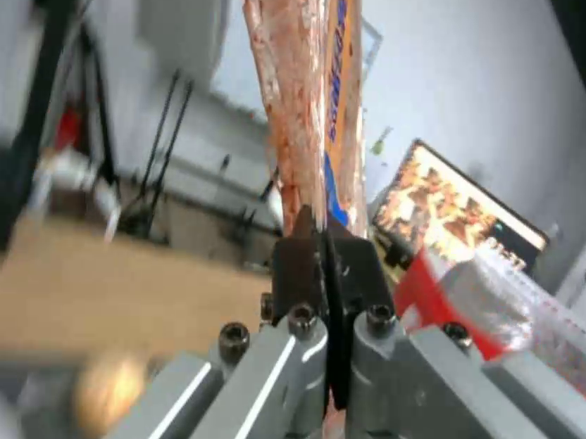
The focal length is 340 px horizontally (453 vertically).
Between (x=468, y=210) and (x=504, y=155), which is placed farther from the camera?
(x=504, y=155)

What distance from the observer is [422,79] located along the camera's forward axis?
12.313 ft

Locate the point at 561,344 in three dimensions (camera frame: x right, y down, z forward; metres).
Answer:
(0.451, 0.157, 0.570)

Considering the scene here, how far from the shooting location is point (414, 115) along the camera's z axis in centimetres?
388.5

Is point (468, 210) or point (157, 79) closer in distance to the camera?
point (468, 210)

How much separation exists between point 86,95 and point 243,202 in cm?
149.9

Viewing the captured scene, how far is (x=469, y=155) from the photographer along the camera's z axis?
4463 millimetres

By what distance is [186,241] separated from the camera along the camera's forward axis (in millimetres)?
2602

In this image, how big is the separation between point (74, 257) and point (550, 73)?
556.1 cm

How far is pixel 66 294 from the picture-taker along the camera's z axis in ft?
1.542

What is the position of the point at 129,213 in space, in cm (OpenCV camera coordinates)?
(-108.6, -3.1, 223.9)

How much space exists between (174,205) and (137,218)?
0.708 m

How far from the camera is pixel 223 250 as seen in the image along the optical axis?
2.836m

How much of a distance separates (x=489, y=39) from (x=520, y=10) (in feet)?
1.434

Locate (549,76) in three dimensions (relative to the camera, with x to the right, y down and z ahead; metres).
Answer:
(3.311, -1.391, 4.473)

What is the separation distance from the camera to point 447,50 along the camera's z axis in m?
3.738

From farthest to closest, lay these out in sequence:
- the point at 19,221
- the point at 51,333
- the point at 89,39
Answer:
the point at 89,39 → the point at 19,221 → the point at 51,333

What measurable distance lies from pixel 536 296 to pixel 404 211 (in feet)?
3.291

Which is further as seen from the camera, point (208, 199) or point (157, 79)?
point (208, 199)

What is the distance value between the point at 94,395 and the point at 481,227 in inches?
60.72

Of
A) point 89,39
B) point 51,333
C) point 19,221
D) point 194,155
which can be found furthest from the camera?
point 194,155

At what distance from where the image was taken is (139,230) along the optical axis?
210.9 centimetres

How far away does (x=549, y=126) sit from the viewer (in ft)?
15.051
